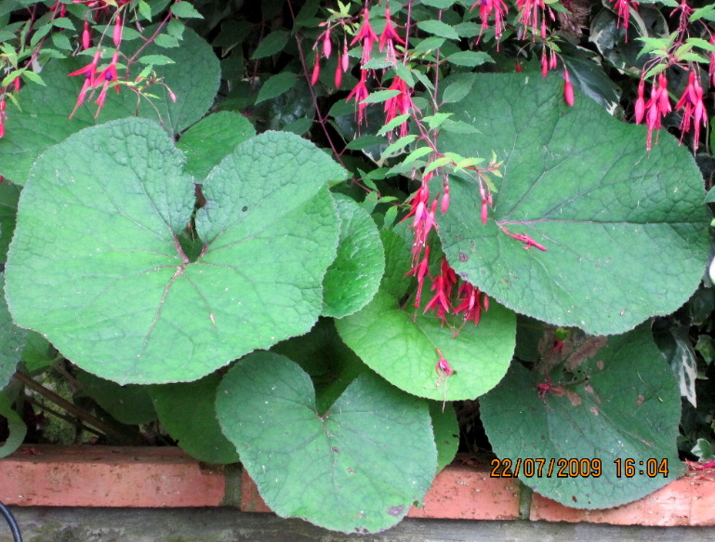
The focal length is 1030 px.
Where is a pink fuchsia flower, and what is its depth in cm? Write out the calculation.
Pixel: (693, 109)
Opposite edges: (692, 72), (695, 148)
Span in the image = √((695 - 692)² + (148 - 72)²) = 76 px
True span ≈ 5.2 cm
Distance from the camera = focal length · true span / span in the image = 1030 · 5.2 / 76 = 70.5 cm
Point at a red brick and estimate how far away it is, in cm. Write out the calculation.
Pixel: (470, 495)
Opposite edges: (410, 509), (519, 494)
Span in the image = √((519 - 410)² + (509 - 494)²) = 110 px
True span ≈ 8.8 cm
Distance from the camera = focal length · true span / span in the image = 1030 · 8.8 / 110 = 82.4 cm
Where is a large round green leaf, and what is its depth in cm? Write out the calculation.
Pixel: (145, 267)
Opposite edges: (8, 270), (335, 233)
Span in the image = √((335 - 8)² + (270 - 233)²) = 329 px
True span ≈ 22.5 cm
Distance from the camera = focal length · true span / span in the image = 1030 · 22.5 / 329 = 70.4 cm
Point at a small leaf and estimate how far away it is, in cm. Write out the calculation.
Pixel: (469, 59)
Opposite edges: (445, 59), (493, 59)
Span in the image = 493 - 445 = 48 px
True span ≈ 3.5 cm
Distance from the camera = focal length · true span / span in the image = 1030 · 3.5 / 48 = 75.1 cm
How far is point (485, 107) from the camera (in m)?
0.818
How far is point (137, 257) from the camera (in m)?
0.710
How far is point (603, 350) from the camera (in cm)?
87.3
